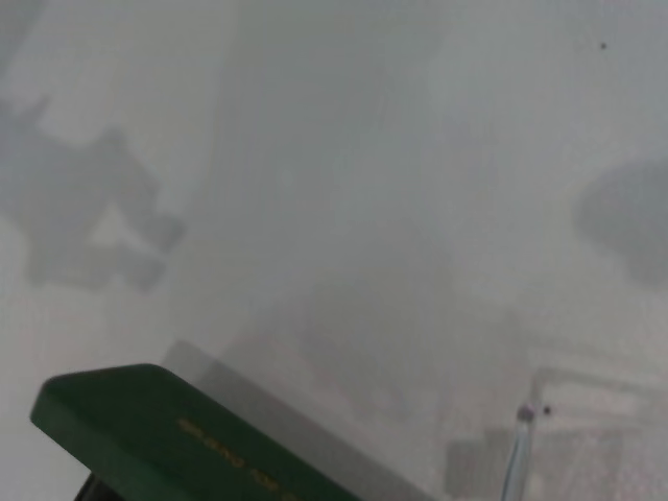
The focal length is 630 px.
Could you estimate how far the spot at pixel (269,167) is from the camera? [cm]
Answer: About 32 cm
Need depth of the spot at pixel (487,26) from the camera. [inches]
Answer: About 12 in
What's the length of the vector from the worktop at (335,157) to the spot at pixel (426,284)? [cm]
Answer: About 8 cm
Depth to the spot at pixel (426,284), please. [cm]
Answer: About 28 cm
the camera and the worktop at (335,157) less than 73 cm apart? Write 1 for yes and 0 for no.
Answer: 1
